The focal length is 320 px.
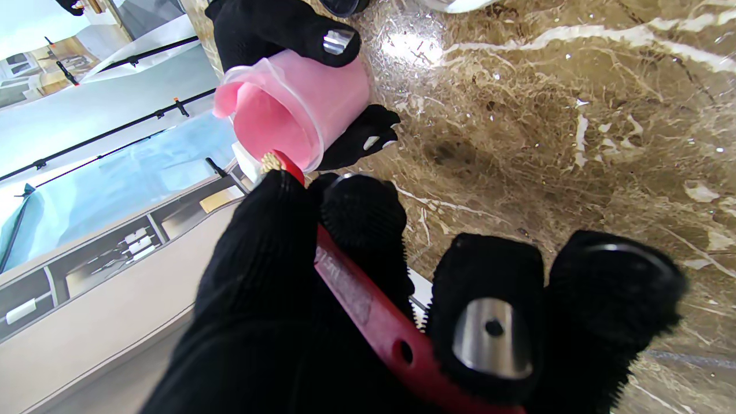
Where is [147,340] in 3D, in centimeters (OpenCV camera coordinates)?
(-45.7, 27.7, 65.2)

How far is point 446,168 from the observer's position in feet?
1.113

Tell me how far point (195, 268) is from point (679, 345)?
2.810 ft

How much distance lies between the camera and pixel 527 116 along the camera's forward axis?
0.241 metres

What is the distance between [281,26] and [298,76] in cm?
2.6

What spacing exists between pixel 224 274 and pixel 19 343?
39.89 inches

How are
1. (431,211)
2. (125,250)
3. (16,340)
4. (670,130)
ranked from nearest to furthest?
(670,130)
(431,211)
(16,340)
(125,250)

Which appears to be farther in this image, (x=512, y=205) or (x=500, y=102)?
(x=512, y=205)

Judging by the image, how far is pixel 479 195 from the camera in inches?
12.88

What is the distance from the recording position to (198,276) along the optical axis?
75.1cm

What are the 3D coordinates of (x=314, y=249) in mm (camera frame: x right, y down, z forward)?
(-14, 11, 81)

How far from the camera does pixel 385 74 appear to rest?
328 mm

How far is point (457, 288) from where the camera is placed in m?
0.063

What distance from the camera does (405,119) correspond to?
34.2cm

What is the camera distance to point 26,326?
72.0cm

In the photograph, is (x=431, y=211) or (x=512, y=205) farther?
(x=431, y=211)

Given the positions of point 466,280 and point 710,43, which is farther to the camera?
point 710,43

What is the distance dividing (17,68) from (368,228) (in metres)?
2.788

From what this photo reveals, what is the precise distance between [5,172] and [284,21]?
305.1 centimetres

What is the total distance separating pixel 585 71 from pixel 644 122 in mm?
47

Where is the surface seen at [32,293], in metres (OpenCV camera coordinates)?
(-0.848, 0.218, 0.790)

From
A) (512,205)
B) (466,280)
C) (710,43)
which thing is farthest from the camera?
(512,205)

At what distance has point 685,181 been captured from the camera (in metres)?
0.189
